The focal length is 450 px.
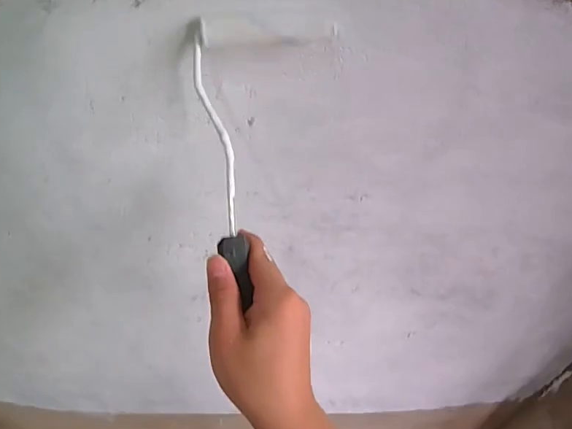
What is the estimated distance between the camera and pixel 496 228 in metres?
0.526

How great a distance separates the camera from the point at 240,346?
28.0cm

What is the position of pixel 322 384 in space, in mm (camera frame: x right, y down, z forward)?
(72, 333, 836)

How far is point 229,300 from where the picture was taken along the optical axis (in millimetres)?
303

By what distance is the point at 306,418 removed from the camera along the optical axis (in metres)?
0.276

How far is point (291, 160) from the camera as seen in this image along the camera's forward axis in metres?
0.452

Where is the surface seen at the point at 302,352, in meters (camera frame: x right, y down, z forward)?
(0.012, 0.095, 0.301)

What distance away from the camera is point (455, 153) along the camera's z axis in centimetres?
44.2

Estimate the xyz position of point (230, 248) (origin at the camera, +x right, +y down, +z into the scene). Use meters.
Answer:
(-0.040, 0.025, 0.324)

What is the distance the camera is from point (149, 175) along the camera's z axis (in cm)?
46.4

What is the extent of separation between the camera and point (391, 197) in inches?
19.46

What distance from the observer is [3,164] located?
0.422 metres
